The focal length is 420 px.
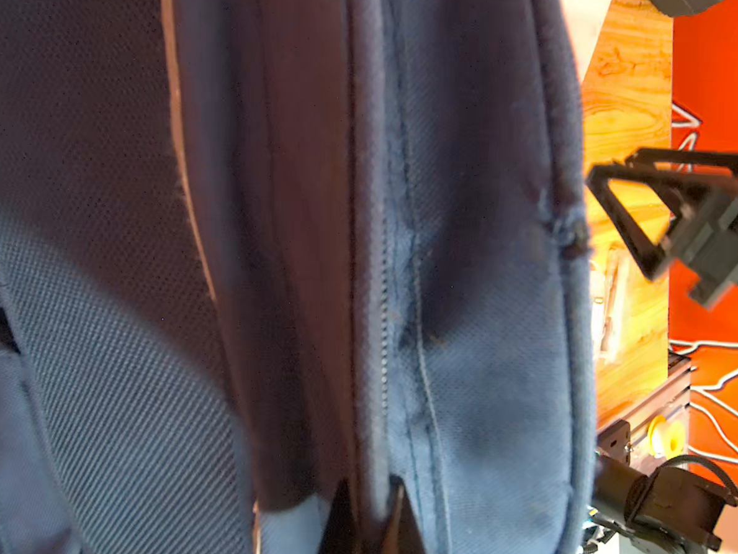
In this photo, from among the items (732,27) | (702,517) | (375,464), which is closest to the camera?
(375,464)

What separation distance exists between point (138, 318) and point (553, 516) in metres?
0.120

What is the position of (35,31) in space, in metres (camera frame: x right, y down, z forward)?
(-0.096, -0.066, 0.117)

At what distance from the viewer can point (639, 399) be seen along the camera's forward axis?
0.615m

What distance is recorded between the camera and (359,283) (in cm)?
7.6

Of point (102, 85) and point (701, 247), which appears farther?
point (701, 247)

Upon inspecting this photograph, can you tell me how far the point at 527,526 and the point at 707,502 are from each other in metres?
0.502

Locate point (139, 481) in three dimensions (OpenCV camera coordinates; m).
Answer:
(-0.064, 0.053, 0.118)

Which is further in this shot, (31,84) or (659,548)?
(659,548)

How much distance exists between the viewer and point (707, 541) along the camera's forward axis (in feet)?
1.417

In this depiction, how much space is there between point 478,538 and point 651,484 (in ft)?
1.660

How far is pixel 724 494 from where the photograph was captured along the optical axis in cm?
45.5

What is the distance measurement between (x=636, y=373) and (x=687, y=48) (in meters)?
0.454

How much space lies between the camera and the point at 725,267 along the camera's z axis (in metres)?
0.254

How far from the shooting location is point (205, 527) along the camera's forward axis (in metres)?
0.113

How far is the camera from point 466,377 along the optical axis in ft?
0.335

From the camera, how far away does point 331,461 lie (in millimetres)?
104

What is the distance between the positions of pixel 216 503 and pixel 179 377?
0.033 meters

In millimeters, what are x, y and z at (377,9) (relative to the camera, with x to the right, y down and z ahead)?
(1, -38, 62)

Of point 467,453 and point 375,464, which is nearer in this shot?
point 375,464

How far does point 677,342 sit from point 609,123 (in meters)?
0.418

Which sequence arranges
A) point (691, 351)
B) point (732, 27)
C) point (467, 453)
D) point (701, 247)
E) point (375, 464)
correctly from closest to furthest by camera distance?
point (375, 464) → point (467, 453) → point (701, 247) → point (732, 27) → point (691, 351)

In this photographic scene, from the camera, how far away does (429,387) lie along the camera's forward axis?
10.4 centimetres
